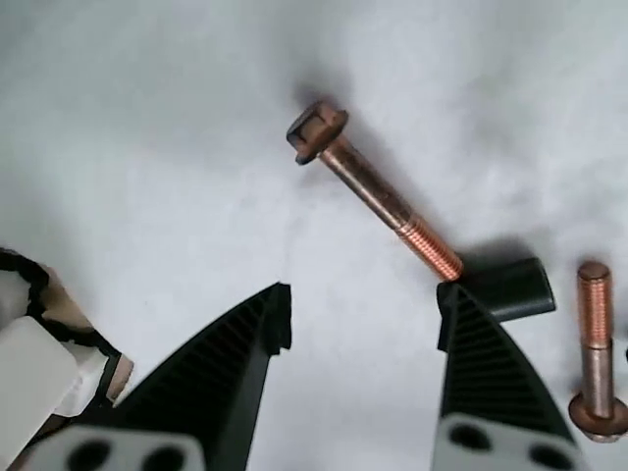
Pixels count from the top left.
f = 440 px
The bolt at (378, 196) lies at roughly 0.142 m from the camera.
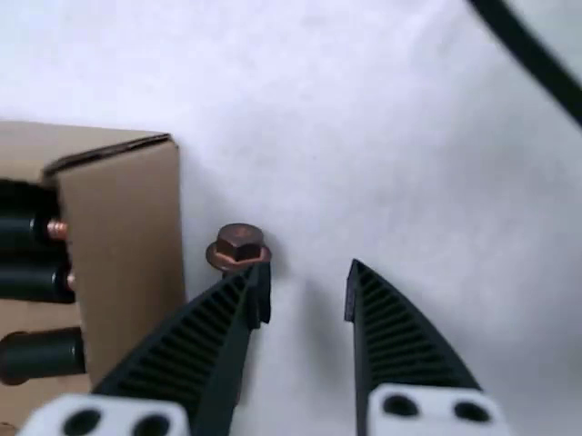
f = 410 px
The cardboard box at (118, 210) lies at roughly 0.109 m from the camera.
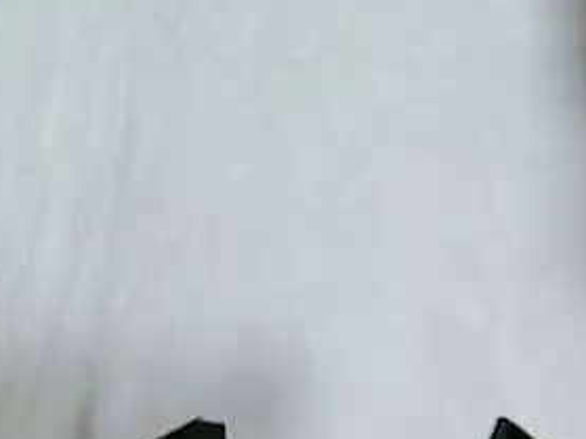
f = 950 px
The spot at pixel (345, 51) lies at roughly 0.202 m from the camera.
